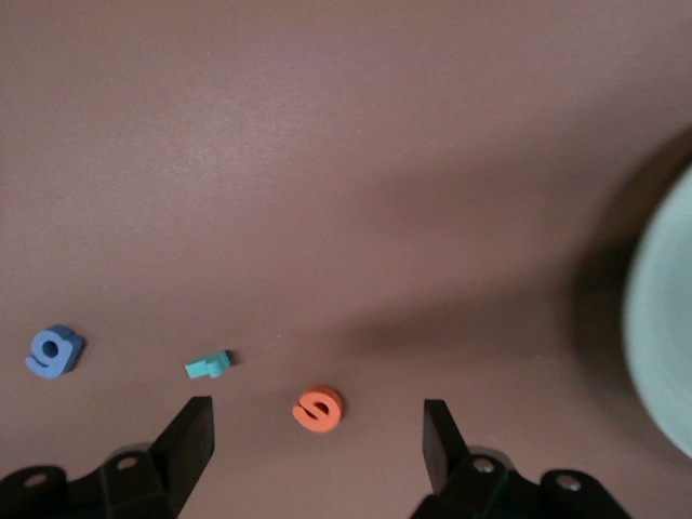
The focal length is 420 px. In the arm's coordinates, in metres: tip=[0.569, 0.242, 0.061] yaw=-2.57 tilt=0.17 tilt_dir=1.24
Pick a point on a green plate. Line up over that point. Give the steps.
Green plate: pixel (660, 287)
Spot straight below the gripper: (344, 342)
Error right in the picture ≈ 0.153 m
Error up in the picture ≈ 0.037 m
Picture right, in the arm's axes = (cos(yaw), sin(yaw)) = (cos(-2.57), sin(-2.57)) = (-0.841, -0.541)
Picture up, in the arm's axes = (-sin(yaw), cos(yaw)) = (0.541, -0.841)
Move = error right * picture right + error up * picture up = 0.153 * (-0.841, -0.541) + 0.037 * (0.541, -0.841) = (-0.109, -0.114) m
Target = tip + move = (0.569, 0.242) + (-0.109, -0.114) = (0.460, 0.128) m
Distance to move = sqrt((-0.109)^2 + (-0.114)^2) = 0.158 m
Lined up to begin with (within 0.02 m)? 0.158 >= 0.02, so no
